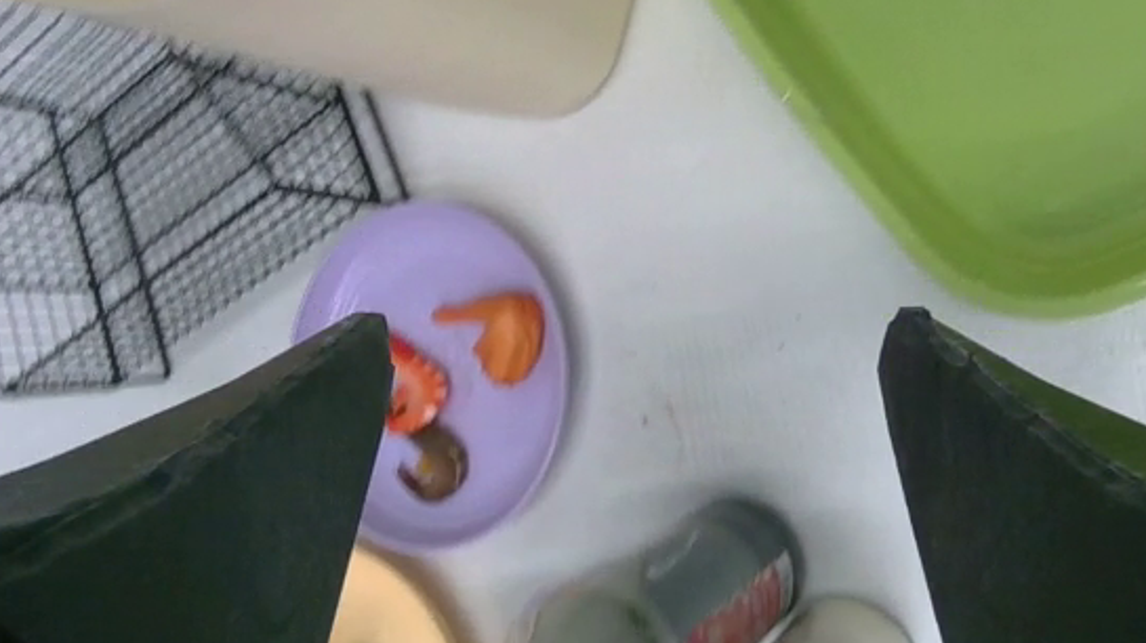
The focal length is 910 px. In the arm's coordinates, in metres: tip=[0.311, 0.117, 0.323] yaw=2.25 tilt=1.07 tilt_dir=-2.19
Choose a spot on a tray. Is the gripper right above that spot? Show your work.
Tray: pixel (1117, 22)
Spot straight below the gripper: (933, 329)
Error right in the image ~ 0.086 m
Error up in the image ~ 0.135 m
Image right, in the arm's axes = (cos(yaw), sin(yaw)) = (cos(2.25), sin(2.25)) = (-0.628, 0.778)
Image up, in the arm's axes = (-sin(yaw), cos(yaw)) = (-0.778, -0.628)
Move = error right * image right + error up * image up = 0.086 * (-0.628, 0.778) + 0.135 * (-0.778, -0.628) = (-0.159, -0.018) m
Target = tip + move = (0.311, 0.117) + (-0.159, -0.018) = (0.152, 0.099) m
Distance to move = sqrt((-0.159)**2 + (-0.018)**2) = 0.160 m
Lined up (within 0.02 m)? 0.160 >= 0.02, so no
